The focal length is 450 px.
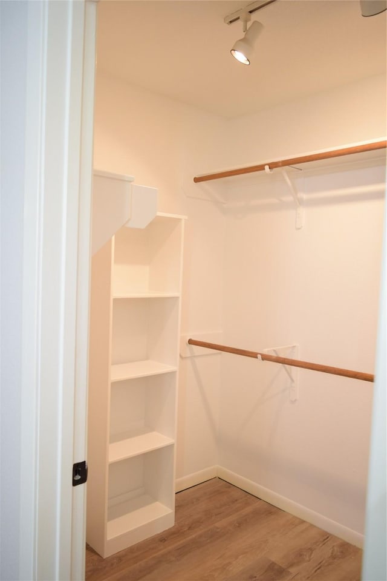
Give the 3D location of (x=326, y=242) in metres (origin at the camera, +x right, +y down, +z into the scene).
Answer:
(0.79, -0.29, 2.70)

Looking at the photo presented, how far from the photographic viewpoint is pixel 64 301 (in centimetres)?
106

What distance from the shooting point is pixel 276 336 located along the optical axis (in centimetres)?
298

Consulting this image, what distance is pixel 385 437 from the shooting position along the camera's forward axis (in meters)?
0.79

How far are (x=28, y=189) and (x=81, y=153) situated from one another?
151 mm

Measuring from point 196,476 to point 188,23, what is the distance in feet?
9.11

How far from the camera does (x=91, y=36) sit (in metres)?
1.09

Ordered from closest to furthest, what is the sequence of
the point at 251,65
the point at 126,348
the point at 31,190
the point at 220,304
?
1. the point at 31,190
2. the point at 251,65
3. the point at 126,348
4. the point at 220,304

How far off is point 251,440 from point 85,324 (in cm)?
232

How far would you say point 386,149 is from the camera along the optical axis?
2143 mm

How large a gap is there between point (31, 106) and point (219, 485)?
9.46 feet

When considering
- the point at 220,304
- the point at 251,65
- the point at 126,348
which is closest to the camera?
the point at 251,65

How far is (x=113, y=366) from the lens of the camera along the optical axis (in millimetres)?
2705

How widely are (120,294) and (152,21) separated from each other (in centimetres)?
129

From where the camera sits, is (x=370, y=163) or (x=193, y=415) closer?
(x=370, y=163)

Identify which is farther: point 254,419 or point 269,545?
point 254,419

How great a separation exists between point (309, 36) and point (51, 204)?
1.63 meters

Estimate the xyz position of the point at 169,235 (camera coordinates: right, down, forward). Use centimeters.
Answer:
(-15, -34, 275)

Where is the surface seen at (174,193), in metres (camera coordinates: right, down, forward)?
(-0.13, -0.64, 3.02)

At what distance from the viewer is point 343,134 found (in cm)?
263

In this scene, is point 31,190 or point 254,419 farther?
point 254,419

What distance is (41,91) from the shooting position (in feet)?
3.34

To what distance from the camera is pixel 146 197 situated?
1.33 metres
